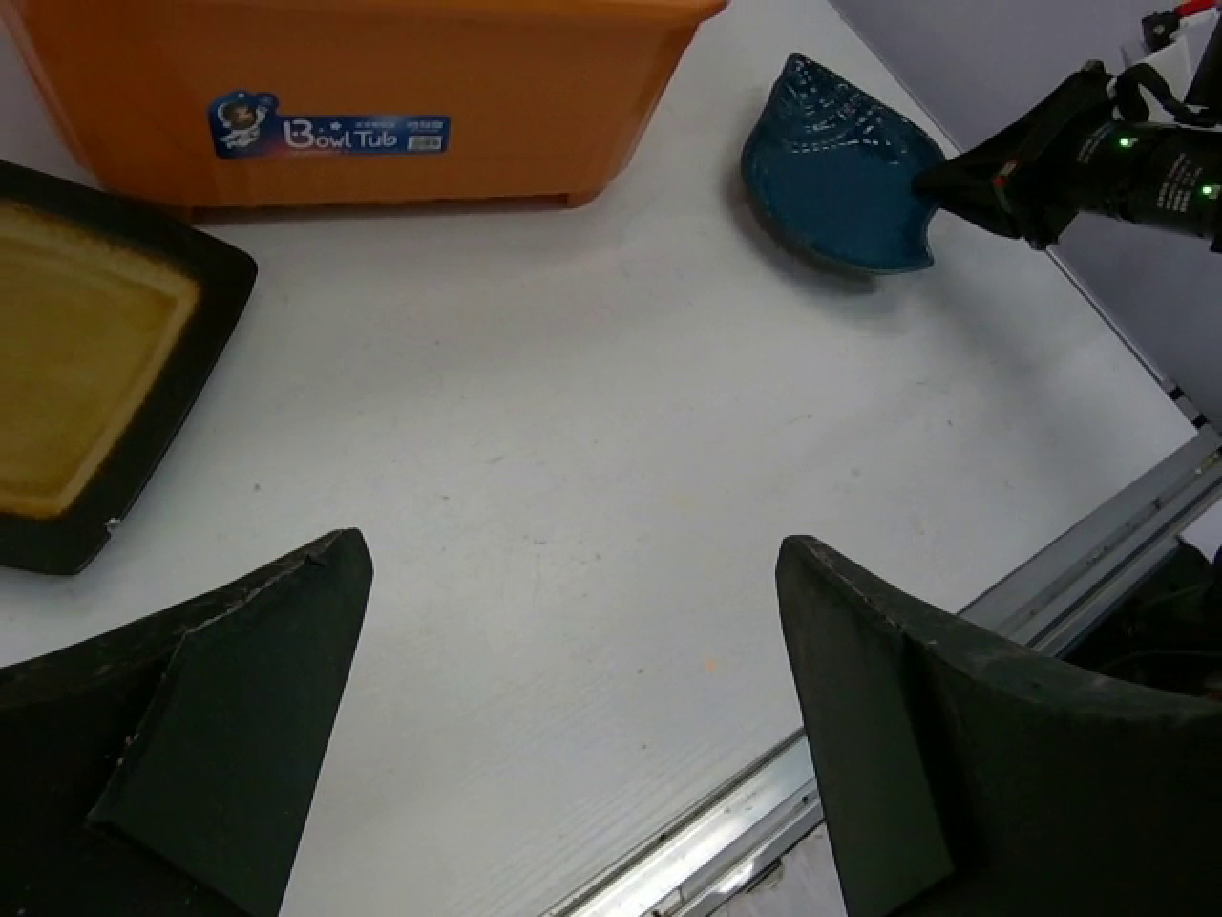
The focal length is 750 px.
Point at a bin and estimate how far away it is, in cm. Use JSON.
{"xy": [197, 104], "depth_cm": 34.6}
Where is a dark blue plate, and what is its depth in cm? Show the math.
Position in the image: (833, 161)
Endpoints: (752, 130), (930, 218)
Apparent span = √((930 − 752)² + (218 − 130)²) = 199 px
Actual span ≈ 14.9 cm
Depth = focal length × actual span / apparent span = 750 × 14.9 / 199 = 56.2 cm
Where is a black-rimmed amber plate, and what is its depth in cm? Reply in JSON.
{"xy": [121, 300], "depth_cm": 39.0}
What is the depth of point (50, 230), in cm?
38.8
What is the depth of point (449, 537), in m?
0.396
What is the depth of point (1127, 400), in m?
0.596
